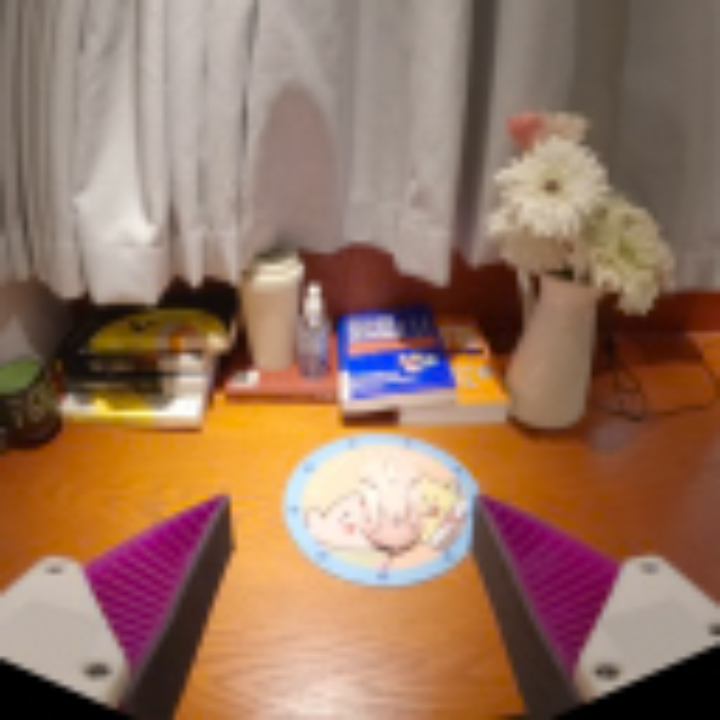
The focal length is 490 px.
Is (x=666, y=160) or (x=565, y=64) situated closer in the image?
(x=565, y=64)

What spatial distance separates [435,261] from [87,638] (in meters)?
0.54

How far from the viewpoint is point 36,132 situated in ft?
1.39

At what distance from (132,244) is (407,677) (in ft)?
1.65

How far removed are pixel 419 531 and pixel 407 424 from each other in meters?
0.17

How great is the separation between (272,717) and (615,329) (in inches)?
33.03

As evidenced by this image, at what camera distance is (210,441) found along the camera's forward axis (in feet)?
1.98

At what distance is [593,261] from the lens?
458 mm

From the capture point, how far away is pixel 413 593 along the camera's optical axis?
1.445ft

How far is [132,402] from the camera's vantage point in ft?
2.02

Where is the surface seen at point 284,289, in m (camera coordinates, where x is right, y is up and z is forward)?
(-0.096, 0.089, 0.617)

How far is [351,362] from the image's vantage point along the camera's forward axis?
674 millimetres

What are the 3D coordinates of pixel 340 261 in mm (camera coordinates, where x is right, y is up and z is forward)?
(-29, 148, 735)

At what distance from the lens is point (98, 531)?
0.47 meters

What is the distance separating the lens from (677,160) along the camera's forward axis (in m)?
0.53

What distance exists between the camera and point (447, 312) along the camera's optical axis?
0.80 meters

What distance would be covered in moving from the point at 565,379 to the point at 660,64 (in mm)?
467

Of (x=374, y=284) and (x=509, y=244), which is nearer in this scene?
(x=509, y=244)

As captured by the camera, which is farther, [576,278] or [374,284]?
[374,284]

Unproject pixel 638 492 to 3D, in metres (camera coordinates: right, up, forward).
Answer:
(0.351, -0.174, 0.534)

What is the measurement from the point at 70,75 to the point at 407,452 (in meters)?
0.58
